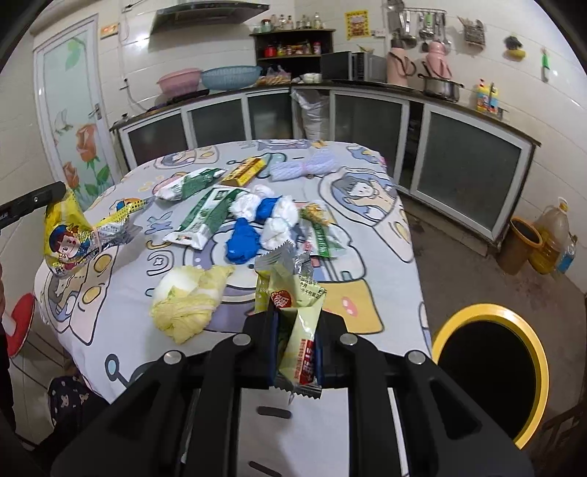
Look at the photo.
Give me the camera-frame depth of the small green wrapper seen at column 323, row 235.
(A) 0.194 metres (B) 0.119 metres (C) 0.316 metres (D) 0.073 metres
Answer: (C)
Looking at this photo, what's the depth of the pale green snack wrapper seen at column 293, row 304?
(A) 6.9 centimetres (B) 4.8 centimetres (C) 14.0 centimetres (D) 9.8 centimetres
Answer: (D)
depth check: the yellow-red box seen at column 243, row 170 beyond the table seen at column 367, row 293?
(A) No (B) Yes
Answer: (B)
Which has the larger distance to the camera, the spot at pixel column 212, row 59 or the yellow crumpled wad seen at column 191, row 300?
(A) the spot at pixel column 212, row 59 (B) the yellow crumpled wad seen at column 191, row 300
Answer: (A)
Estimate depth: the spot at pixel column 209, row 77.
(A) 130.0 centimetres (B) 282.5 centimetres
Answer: (A)
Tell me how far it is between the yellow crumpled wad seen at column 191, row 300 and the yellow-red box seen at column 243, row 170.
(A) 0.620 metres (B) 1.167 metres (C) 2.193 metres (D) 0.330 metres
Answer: (D)
